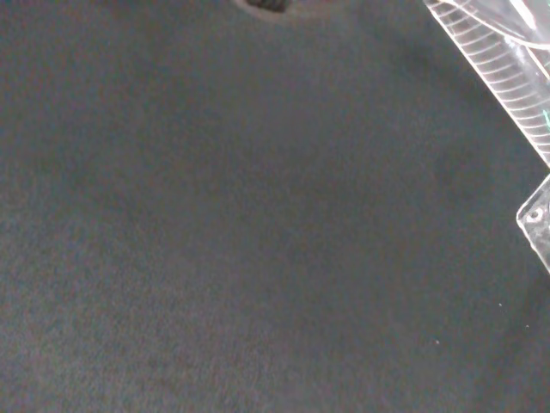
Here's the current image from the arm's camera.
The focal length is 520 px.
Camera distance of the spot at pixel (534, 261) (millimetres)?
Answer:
271 mm
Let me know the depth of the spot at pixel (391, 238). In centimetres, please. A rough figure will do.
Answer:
27 cm
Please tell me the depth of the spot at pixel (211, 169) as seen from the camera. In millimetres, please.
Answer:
260 mm
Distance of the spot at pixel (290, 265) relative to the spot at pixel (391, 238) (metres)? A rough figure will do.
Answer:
0.05 m
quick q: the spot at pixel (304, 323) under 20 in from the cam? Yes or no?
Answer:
yes
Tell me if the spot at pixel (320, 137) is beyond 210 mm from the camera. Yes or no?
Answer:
yes
